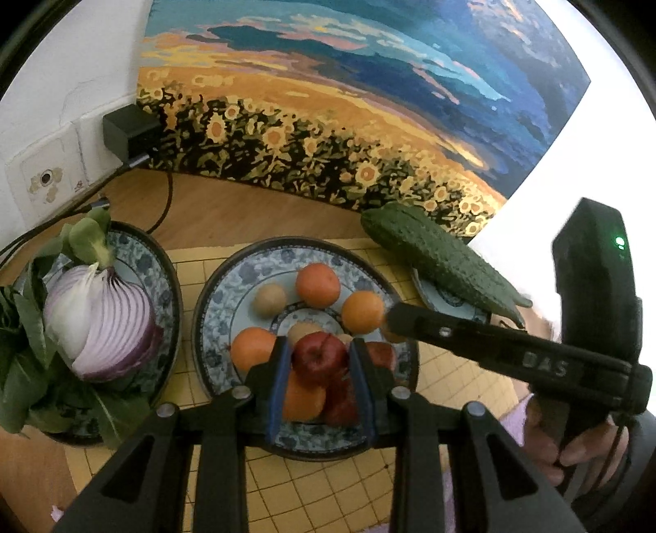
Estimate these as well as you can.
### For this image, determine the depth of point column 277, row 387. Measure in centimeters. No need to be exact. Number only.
9

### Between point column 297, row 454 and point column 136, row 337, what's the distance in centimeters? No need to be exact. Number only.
11

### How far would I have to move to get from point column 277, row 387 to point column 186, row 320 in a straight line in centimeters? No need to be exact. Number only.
11

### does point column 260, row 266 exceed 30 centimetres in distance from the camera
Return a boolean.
false

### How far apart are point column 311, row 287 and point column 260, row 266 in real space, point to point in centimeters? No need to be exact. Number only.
5

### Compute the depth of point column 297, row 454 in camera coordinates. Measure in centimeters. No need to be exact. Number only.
13

